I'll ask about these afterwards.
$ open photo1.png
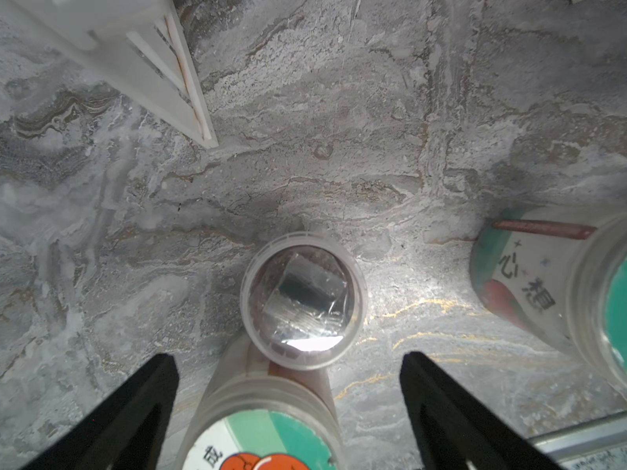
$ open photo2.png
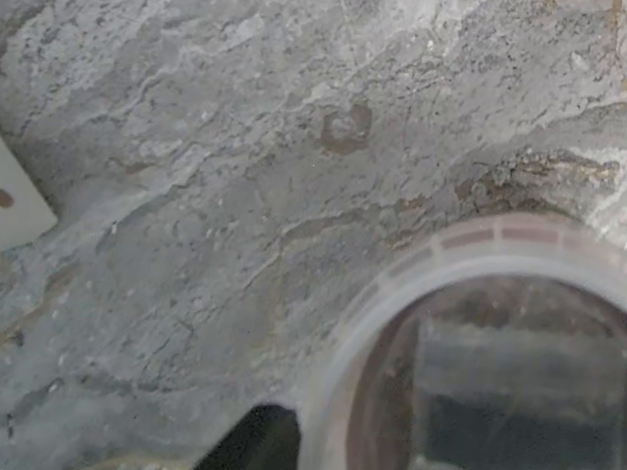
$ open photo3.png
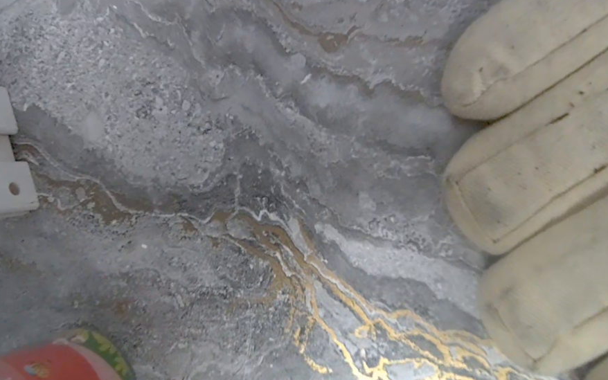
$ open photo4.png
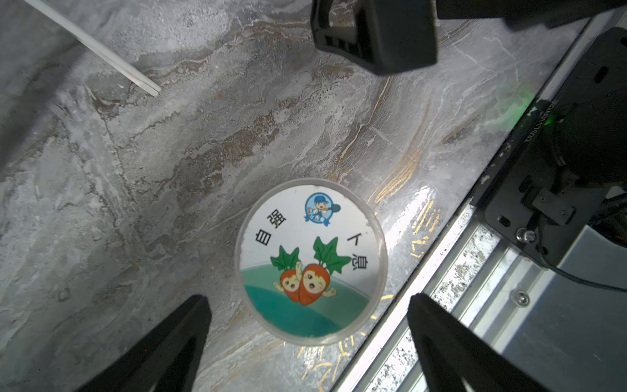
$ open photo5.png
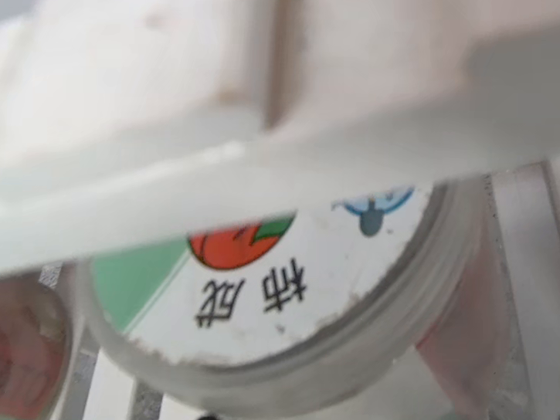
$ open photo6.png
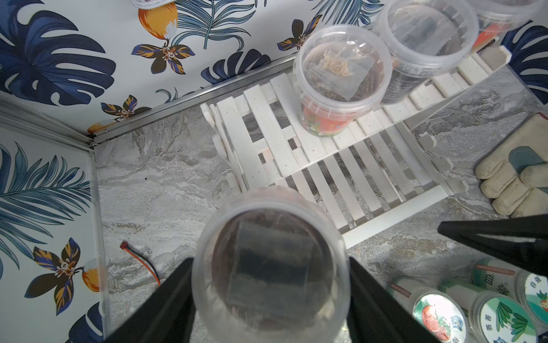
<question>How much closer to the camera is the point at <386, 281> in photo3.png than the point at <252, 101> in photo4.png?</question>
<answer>4.2 centimeters</answer>
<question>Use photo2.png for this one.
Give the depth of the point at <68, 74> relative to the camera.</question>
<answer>18.6 centimeters</answer>
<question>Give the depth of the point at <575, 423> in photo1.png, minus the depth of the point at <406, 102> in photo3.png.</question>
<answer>6.8 centimeters</answer>
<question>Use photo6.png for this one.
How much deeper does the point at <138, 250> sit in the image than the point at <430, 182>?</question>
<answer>12.8 centimeters</answer>
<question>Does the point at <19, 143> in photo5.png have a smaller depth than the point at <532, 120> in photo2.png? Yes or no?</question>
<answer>Yes</answer>
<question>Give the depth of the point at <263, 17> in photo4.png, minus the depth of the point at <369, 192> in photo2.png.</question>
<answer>5.5 centimeters</answer>
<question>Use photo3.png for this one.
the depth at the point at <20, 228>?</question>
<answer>21.4 centimeters</answer>
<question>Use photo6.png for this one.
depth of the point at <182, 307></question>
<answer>7.6 centimeters</answer>
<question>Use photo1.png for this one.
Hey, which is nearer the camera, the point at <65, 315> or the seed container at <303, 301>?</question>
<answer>The seed container at <303, 301></answer>
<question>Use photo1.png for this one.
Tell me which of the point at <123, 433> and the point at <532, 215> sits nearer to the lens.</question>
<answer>The point at <123, 433></answer>
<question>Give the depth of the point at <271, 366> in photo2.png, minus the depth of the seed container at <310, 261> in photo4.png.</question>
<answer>6.6 centimeters</answer>
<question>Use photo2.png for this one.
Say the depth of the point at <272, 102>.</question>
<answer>16.8 centimeters</answer>
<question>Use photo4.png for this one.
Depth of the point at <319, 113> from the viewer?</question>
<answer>20.9 centimeters</answer>
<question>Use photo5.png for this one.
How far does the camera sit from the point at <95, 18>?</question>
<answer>4.5 centimeters</answer>
